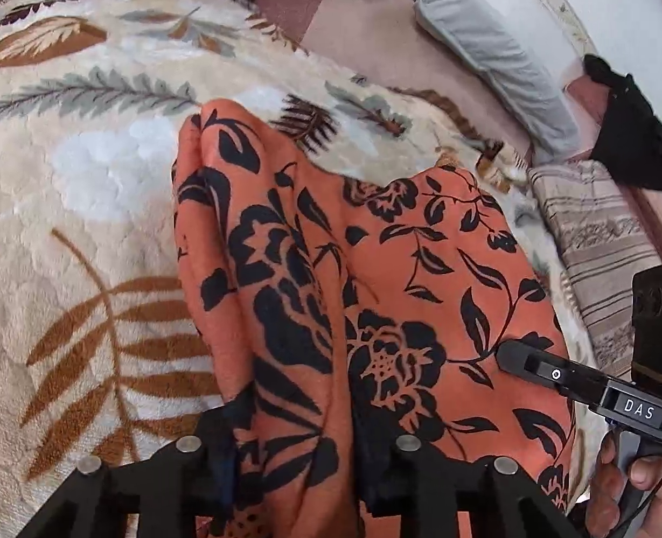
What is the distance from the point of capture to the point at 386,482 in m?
0.068

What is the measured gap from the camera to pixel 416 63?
515mm

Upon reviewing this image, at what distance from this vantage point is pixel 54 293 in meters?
0.105

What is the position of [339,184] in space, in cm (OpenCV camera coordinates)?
(0.5, -5.0, 19.2)

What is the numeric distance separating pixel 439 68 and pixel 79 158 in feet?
2.024

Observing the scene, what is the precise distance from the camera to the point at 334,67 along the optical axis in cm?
44.7

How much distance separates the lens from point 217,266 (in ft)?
0.323

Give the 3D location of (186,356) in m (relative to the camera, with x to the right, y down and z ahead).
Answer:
(-0.062, 0.038, 0.130)

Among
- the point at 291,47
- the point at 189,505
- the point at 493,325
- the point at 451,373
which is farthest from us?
the point at 291,47

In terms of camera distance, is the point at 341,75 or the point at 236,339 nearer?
the point at 236,339

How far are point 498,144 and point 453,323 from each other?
24.19 inches

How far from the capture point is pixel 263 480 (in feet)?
0.244

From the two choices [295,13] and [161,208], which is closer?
[161,208]

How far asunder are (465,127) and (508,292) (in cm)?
52.1

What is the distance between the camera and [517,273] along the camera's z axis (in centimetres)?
19.3

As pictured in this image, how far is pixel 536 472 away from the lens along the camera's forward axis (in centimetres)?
12.6

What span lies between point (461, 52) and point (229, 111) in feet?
1.801
